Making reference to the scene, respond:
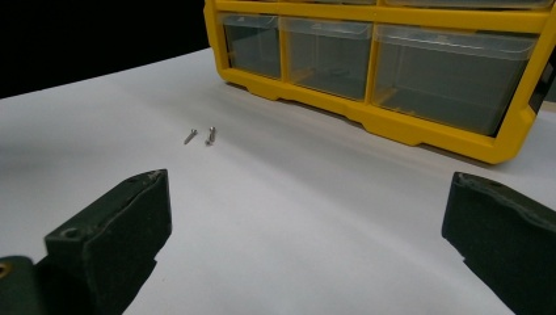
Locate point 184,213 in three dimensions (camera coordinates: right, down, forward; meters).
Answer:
(-0.073, 0.044, 0.222)

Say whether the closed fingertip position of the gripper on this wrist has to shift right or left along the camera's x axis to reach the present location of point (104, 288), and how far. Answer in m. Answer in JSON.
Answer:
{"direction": "left", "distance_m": 0.045}

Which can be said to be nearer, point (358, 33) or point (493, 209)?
point (493, 209)

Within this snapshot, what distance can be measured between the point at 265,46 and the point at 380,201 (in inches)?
10.01

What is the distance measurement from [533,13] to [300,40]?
0.669ft

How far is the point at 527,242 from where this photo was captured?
0.066 metres

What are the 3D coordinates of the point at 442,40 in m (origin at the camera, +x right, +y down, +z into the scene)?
(0.128, -0.091, 0.220)

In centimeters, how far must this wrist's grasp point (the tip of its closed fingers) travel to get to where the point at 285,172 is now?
14.3

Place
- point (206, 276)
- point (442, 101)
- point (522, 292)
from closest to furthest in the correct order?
1. point (522, 292)
2. point (206, 276)
3. point (442, 101)

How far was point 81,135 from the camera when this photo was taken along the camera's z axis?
34.4 cm

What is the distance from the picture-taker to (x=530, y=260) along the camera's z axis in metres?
0.066

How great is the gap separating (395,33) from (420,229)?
0.163 metres

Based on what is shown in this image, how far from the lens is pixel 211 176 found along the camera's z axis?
258mm

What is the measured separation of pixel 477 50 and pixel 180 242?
255 mm

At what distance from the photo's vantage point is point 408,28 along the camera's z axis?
0.777ft

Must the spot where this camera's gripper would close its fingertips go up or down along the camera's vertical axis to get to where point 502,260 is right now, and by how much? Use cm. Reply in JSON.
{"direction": "down", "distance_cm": 2.0}

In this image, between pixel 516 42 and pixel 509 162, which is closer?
pixel 516 42

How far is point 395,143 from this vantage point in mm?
280

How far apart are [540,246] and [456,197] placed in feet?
0.082

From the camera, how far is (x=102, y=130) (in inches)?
13.83

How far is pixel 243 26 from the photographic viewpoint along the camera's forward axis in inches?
15.05

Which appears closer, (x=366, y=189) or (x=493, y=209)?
(x=493, y=209)

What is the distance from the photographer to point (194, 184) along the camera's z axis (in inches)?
9.87

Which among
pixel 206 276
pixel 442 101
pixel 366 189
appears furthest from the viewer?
pixel 442 101

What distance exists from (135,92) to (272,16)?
0.864ft

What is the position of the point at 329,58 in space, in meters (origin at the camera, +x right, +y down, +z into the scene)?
(0.057, -0.108, 0.313)

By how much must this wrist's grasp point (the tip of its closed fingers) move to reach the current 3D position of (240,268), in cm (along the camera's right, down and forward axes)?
(-3.2, 6.3, 6.5)
